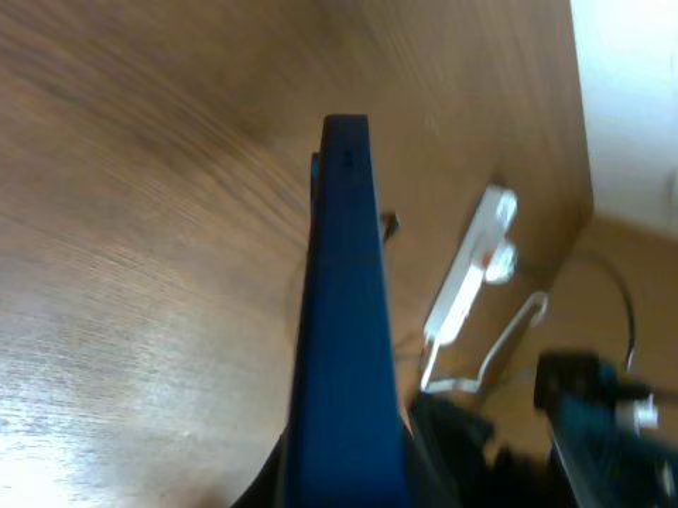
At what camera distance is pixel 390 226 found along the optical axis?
0.45 meters

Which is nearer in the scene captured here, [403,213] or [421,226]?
[403,213]

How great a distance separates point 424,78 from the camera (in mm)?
400

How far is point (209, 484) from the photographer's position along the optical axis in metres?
0.41

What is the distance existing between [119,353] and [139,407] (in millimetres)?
52

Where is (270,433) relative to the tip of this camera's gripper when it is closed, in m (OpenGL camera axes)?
(-0.068, -0.141, -0.352)

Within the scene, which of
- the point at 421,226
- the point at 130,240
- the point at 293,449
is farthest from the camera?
the point at 421,226

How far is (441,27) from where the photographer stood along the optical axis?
1.283 ft

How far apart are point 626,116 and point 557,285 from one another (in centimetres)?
40.3

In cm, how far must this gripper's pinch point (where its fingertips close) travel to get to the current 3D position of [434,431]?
21.1

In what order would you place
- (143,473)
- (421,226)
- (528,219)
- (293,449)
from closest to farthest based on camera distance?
1. (293,449)
2. (143,473)
3. (421,226)
4. (528,219)

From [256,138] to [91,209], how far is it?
0.359 ft

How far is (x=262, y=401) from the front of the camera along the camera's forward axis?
417mm

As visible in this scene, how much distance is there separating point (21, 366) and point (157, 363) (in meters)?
0.08

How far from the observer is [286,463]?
2.64 inches

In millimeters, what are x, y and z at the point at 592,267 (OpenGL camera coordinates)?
(526, -28, -931)

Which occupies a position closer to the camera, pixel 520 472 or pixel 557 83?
pixel 520 472

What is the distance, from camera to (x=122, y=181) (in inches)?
10.01

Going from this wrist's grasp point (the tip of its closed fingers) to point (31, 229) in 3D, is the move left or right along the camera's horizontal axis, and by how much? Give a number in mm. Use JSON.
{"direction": "left", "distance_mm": 156}

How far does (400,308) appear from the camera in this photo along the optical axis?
52.9cm

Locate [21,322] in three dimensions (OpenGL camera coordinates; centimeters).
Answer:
(-16.8, -3.6, -24.6)

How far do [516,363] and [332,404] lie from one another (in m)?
0.96

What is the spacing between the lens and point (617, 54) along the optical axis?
558 mm

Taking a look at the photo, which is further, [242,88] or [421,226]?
[421,226]

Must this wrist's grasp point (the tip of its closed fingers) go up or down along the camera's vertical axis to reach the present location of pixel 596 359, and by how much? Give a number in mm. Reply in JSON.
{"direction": "down", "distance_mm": 32}

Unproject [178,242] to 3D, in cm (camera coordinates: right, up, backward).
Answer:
(-10.2, 0.8, -29.4)

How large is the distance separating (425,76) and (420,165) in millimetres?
83
